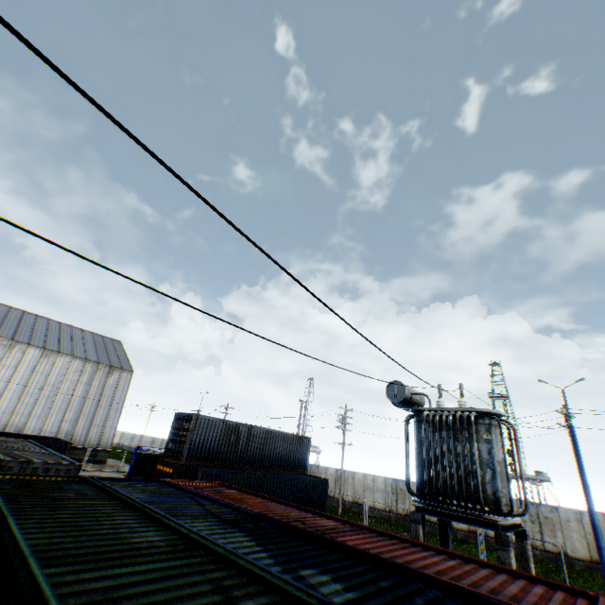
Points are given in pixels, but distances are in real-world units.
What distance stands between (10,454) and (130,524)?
11.7m

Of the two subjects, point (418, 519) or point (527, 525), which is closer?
point (418, 519)

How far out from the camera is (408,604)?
4172 mm

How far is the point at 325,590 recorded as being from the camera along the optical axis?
4.23 m

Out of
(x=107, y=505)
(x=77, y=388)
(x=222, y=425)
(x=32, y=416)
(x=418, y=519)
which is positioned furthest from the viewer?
(x=77, y=388)

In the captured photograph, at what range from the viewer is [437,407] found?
10148 mm

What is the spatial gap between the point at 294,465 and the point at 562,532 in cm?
1953

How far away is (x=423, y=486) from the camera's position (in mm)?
9609

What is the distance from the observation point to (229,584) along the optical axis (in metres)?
3.98

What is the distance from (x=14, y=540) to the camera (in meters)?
4.22

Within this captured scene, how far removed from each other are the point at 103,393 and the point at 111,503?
120ft

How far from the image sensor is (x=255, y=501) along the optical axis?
1027 centimetres

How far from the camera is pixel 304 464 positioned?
2658 centimetres

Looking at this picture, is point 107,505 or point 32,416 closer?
point 107,505

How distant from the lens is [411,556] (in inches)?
256

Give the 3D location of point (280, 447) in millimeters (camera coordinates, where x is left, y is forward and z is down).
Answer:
(1832, 24953, 11970)

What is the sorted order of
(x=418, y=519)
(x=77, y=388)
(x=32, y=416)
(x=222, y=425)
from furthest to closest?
(x=77, y=388), (x=32, y=416), (x=222, y=425), (x=418, y=519)

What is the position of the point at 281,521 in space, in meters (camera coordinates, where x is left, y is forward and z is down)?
(0.53, 7.52, 5.44)

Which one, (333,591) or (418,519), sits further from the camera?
(418,519)

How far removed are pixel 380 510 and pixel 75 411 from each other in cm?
3465

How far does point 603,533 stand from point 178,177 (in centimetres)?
3173

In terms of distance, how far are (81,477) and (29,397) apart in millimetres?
31580

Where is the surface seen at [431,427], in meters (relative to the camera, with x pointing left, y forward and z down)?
(-4.11, 9.64, 3.99)
